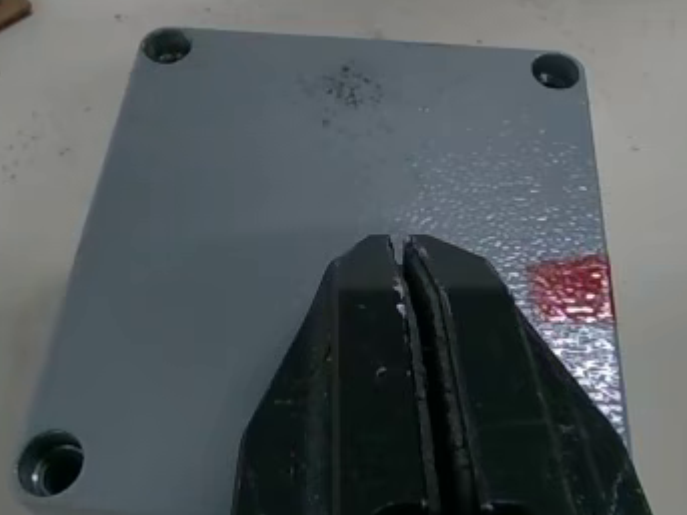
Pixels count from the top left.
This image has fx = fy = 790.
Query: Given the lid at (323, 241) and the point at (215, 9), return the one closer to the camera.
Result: lid at (323, 241)
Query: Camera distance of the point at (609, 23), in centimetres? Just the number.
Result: 20.3
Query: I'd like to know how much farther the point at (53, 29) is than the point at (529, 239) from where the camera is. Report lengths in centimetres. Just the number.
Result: 8.9
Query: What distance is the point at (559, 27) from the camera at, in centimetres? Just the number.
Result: 20.2
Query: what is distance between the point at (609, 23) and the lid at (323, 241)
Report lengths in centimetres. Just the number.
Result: 13.4
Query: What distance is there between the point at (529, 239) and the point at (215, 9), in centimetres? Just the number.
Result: 12.6
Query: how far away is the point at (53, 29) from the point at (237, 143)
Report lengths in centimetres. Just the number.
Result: 10.9
